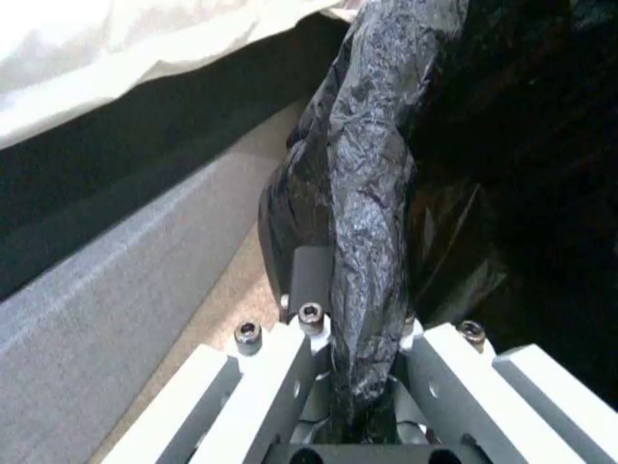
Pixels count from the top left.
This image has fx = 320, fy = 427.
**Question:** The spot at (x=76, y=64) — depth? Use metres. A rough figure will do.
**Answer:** 0.25 m

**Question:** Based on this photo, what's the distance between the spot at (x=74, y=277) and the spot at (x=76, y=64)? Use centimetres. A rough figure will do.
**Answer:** 17 cm

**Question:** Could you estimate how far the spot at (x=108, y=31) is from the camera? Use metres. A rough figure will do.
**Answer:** 0.26 m

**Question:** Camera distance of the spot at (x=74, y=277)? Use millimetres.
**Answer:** 334 mm

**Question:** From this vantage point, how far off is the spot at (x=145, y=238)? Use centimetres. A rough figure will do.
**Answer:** 40 cm

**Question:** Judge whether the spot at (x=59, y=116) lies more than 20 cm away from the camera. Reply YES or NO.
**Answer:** YES

